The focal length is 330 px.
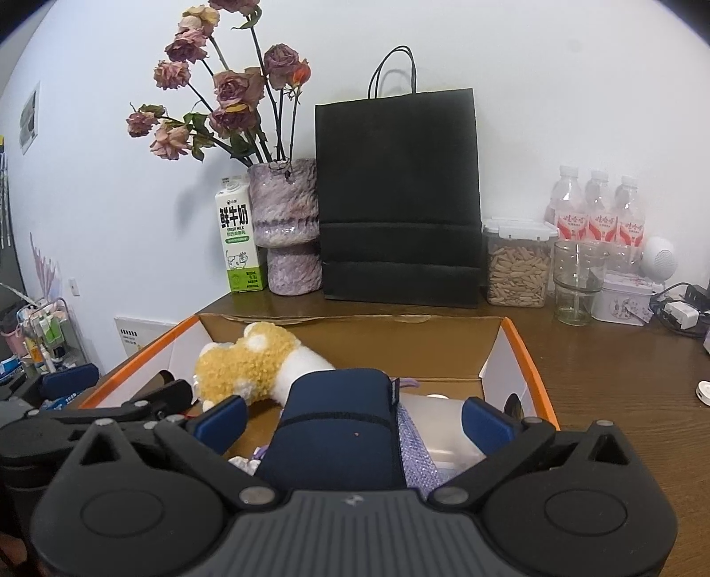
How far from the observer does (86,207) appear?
0.886 metres

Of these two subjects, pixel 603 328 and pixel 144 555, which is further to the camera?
pixel 603 328

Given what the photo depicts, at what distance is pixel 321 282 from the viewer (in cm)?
61.4

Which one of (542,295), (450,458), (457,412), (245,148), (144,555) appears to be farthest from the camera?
(245,148)

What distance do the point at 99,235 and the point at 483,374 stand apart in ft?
4.201

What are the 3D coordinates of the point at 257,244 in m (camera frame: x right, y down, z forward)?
(-0.177, -0.137, 0.569)

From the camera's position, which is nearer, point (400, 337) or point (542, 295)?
point (400, 337)

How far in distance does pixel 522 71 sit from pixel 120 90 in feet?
3.583

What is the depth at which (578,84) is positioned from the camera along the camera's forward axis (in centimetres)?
36.0

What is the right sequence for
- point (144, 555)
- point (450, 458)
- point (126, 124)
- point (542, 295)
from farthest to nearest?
point (126, 124)
point (542, 295)
point (450, 458)
point (144, 555)

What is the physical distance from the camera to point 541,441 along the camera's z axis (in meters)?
0.072

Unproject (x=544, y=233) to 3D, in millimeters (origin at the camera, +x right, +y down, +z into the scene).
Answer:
(270, -126, 408)

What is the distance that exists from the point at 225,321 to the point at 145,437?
0.290 metres

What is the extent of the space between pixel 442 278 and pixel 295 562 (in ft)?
1.563

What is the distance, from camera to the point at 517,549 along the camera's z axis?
0.038 meters

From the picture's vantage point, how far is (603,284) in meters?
0.388

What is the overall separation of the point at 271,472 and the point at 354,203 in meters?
0.436

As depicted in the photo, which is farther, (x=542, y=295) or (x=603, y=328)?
(x=542, y=295)

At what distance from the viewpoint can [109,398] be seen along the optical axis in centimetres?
21.8

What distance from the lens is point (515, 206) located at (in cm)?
50.6

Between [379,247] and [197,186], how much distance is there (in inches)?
20.30

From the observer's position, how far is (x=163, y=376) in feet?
0.922

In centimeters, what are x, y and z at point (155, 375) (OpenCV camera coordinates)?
(-19.2, 5.3, 27.2)
